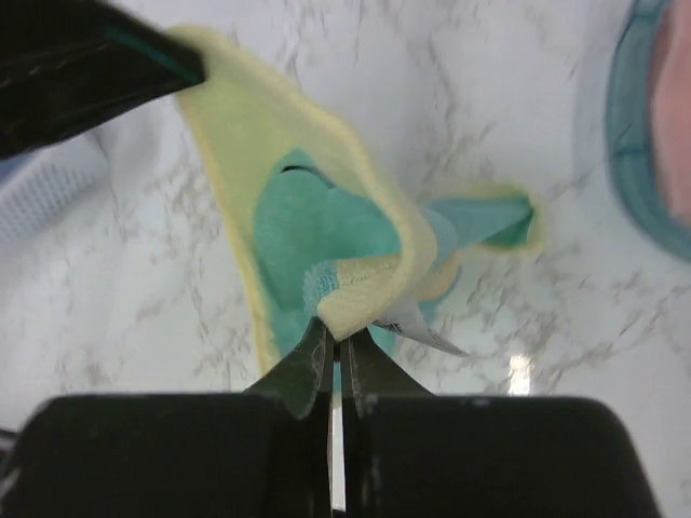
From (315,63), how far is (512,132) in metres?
0.216

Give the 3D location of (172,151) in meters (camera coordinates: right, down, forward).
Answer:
(-0.196, -0.124, 0.480)

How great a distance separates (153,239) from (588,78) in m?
0.460

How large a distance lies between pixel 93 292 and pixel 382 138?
36.5 cm

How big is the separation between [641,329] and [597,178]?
12.8cm

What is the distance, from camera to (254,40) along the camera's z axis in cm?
47.5

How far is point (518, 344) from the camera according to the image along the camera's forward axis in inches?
13.77

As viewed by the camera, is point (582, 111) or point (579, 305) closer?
point (579, 305)

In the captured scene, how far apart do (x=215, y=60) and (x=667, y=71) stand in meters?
0.330

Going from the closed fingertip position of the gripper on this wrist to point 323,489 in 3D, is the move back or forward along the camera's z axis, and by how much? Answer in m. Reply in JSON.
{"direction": "back", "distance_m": 0.082}

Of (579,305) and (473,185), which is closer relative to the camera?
(579,305)

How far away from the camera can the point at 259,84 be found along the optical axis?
19.4 cm

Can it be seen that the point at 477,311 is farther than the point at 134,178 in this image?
No

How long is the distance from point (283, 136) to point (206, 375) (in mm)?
300

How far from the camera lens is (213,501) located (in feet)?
0.097

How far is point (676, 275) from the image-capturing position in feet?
1.074

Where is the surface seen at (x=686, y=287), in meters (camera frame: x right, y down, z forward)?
(0.266, 0.022, 0.324)

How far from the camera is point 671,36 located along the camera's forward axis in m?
0.298

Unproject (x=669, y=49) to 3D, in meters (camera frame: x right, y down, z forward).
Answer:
(0.237, -0.153, 0.304)

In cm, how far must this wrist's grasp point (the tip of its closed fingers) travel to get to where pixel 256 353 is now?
27.5

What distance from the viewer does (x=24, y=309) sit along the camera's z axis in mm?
502

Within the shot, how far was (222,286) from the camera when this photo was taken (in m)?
0.434

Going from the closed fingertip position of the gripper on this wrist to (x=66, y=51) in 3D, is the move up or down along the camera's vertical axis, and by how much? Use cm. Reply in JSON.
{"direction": "up", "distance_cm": 9.5}

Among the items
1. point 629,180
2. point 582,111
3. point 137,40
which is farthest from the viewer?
point 582,111

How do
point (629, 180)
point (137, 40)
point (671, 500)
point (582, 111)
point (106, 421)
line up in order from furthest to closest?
point (582, 111), point (671, 500), point (629, 180), point (137, 40), point (106, 421)

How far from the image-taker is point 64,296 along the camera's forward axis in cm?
48.8

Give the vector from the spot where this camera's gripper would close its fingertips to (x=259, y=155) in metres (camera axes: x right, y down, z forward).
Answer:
(-0.039, -0.071, 0.056)
